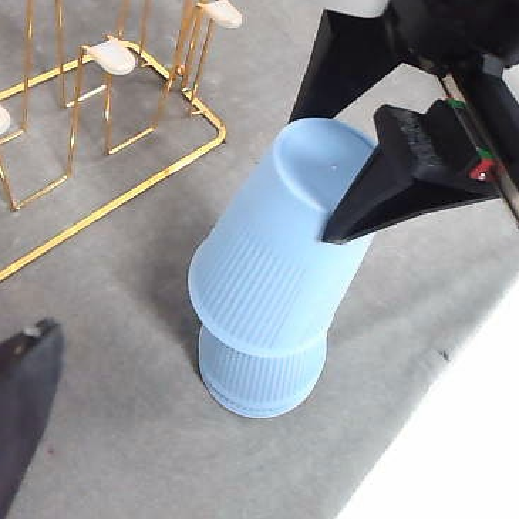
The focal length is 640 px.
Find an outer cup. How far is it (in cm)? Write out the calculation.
Location: (268, 283)
Edge pixels: (234, 349), (342, 123)
Apparent size = √((342 - 234)² + (349 - 123)²) = 250 px
True size ≈ 13.2 cm
Distance from the camera = focal length × true size / apparent size = 640 × 13.2 / 250 = 33.8 cm
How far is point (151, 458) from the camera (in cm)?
39.2
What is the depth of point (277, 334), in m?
0.331
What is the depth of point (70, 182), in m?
0.479
